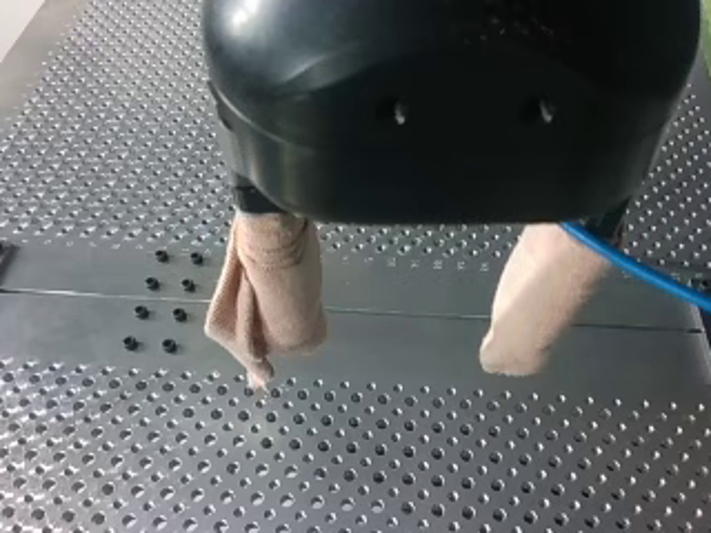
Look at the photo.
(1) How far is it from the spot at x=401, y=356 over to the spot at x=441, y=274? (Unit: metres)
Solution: 0.090m.
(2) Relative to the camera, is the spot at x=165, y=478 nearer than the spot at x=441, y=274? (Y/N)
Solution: Y.
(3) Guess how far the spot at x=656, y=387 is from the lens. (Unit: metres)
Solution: 0.496m.
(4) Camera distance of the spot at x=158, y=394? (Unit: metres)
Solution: 0.499m.
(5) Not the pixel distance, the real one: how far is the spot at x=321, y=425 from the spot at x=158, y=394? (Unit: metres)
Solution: 0.123m.
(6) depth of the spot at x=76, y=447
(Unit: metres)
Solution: 0.473m.
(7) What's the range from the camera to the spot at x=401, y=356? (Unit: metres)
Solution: 0.517m.
